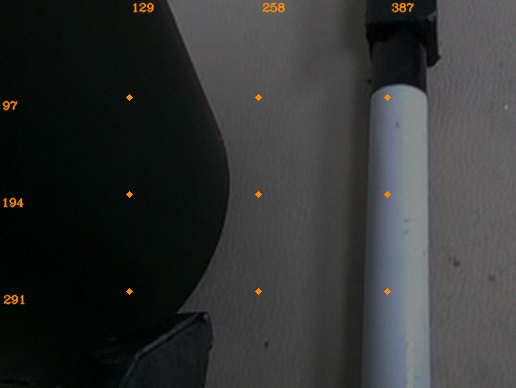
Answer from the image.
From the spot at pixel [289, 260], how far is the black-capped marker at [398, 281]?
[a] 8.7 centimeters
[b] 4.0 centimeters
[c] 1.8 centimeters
[c]
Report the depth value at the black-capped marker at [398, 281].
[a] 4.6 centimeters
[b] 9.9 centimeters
[b]
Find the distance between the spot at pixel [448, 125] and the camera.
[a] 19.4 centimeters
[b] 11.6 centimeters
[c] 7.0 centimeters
[b]
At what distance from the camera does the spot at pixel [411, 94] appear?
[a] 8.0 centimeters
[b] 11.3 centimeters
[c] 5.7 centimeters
[b]
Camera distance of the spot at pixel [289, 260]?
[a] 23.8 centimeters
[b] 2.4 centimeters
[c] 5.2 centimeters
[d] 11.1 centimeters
[d]
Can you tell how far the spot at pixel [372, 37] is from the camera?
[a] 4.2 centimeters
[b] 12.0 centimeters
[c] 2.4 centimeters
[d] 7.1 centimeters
[b]
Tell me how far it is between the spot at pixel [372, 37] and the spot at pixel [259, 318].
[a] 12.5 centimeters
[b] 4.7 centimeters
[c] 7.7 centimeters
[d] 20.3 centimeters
[b]
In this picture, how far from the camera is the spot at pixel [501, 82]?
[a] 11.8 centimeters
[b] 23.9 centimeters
[a]
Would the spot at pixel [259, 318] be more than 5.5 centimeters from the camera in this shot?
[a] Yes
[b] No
[a]
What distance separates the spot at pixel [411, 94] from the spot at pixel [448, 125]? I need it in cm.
0.8 centimeters
